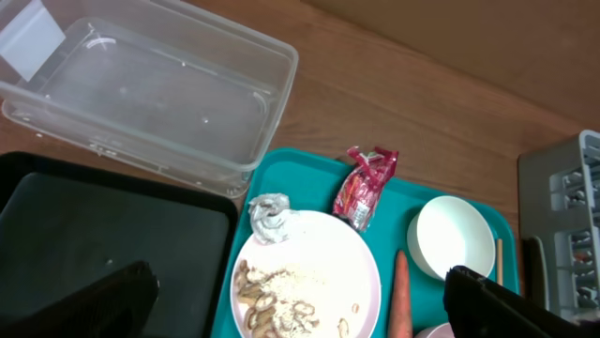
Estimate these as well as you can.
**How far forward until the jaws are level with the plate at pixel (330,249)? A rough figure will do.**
The plate at pixel (330,249): 10 in.

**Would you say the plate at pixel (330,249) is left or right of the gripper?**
From what I can see, right.

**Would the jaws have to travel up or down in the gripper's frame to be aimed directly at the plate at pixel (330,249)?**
The gripper should go down.

